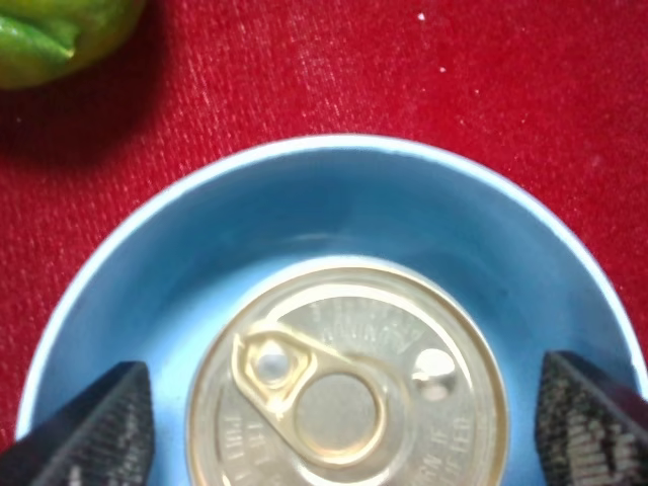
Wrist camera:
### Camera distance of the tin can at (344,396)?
The distance between the camera and the tin can at (344,396) comes out to 14.8 cm.

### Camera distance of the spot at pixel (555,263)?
The spot at pixel (555,263) has a depth from the camera of 12.1 cm.

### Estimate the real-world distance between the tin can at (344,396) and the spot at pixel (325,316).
The actual distance between the tin can at (344,396) and the spot at pixel (325,316) is close to 2.0 cm.

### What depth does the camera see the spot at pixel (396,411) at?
The z-distance from the camera to the spot at pixel (396,411) is 14.9 cm.

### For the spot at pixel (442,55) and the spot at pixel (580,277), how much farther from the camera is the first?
The range offset of the spot at pixel (442,55) beyond the spot at pixel (580,277) is 5.1 cm.

